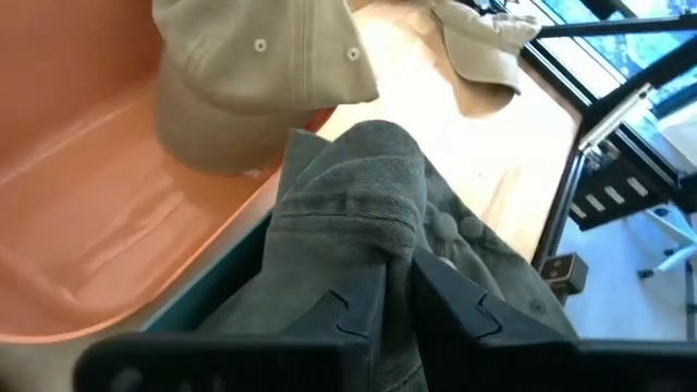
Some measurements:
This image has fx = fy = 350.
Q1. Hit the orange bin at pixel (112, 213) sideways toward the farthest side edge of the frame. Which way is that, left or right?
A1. Right

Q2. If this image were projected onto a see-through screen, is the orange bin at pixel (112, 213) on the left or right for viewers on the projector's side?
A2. Left

